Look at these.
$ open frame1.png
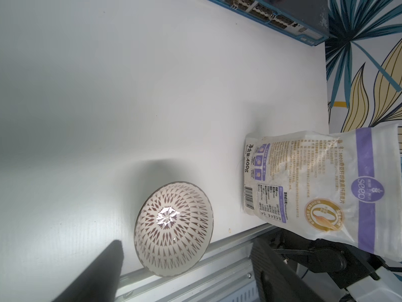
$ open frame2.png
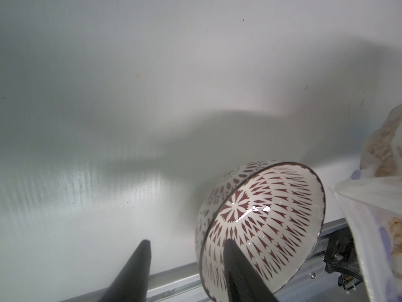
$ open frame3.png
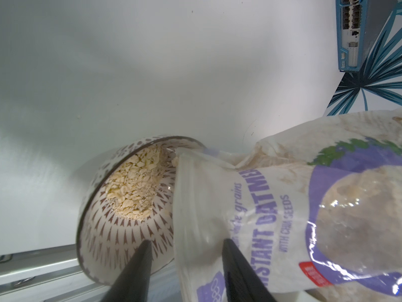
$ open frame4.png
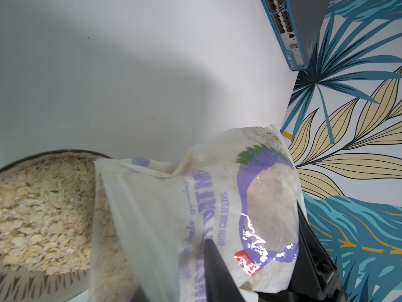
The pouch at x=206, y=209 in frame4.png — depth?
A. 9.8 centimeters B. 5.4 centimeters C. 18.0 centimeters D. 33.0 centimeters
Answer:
A
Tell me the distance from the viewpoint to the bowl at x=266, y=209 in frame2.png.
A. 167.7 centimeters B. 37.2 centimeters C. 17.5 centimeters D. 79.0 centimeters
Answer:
C
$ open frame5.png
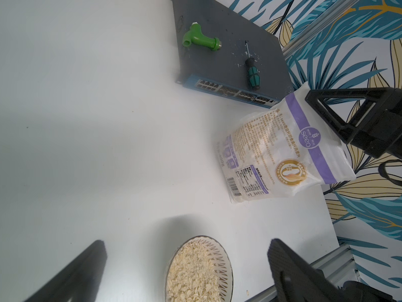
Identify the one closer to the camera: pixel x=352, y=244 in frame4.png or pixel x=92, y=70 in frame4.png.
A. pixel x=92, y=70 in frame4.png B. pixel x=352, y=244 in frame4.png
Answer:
A
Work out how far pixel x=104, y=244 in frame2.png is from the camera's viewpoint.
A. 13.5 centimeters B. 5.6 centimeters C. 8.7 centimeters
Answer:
A
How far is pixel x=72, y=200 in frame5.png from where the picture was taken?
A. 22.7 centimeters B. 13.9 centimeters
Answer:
A
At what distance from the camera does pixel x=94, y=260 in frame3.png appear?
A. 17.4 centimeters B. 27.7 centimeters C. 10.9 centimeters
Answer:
C
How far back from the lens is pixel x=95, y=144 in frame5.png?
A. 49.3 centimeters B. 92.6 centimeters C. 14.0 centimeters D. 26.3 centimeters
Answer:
D
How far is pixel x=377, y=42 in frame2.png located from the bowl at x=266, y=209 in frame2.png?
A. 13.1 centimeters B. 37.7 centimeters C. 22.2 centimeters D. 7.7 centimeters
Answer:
C
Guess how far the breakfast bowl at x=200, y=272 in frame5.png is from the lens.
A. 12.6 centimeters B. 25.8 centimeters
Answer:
B
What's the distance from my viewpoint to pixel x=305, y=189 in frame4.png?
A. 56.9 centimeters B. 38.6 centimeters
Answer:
A
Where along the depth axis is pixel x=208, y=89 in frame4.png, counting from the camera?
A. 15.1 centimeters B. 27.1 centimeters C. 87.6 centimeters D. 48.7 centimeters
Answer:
B
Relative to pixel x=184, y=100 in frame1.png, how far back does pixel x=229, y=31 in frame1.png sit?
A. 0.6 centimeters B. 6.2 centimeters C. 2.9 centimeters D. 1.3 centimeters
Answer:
B
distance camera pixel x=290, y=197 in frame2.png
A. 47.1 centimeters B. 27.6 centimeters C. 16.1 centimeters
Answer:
C
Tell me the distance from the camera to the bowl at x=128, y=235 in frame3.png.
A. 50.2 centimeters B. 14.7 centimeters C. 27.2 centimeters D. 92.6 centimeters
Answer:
B
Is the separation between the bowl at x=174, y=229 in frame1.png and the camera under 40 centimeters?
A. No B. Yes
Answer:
B
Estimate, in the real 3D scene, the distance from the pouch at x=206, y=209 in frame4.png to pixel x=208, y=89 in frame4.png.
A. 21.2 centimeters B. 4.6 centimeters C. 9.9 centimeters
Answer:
A
